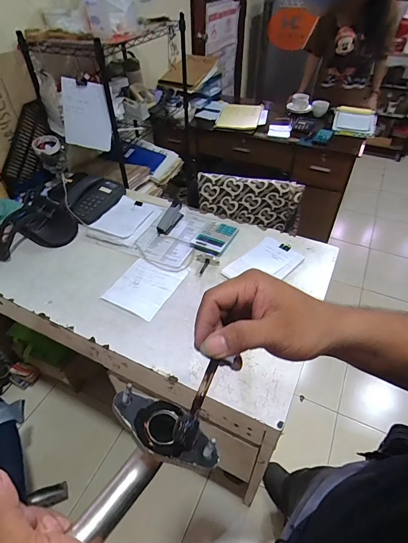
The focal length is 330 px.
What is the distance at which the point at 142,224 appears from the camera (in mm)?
1107

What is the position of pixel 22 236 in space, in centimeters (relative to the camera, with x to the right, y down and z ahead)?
(-58.5, -11.2, 104.9)

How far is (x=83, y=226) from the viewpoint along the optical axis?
1.08 meters

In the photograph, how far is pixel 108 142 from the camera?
46.89 inches

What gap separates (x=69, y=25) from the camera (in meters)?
1.11

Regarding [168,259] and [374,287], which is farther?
[374,287]

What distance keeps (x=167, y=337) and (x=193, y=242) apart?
33.2 cm

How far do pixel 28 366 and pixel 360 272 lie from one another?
179.1 centimetres

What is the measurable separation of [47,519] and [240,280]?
221 mm

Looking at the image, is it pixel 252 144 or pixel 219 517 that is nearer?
pixel 219 517

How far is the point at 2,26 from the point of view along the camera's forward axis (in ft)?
3.48

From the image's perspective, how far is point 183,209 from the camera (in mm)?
1117

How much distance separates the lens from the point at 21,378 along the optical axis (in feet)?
4.71

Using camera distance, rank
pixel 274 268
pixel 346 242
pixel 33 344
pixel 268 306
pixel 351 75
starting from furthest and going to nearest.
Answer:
pixel 346 242, pixel 351 75, pixel 33 344, pixel 274 268, pixel 268 306

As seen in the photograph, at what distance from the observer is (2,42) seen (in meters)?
1.07

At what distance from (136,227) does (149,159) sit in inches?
25.30

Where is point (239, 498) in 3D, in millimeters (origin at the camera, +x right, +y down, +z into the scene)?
(130, 837, 1198)

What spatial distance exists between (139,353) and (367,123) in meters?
1.60

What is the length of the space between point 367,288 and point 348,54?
1.22 m

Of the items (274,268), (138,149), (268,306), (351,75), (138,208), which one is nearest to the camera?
(268,306)

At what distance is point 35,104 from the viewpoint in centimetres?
115.1

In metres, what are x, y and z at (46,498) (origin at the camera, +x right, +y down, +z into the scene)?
(-0.540, 0.777, 1.115)

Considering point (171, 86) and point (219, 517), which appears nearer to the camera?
point (219, 517)
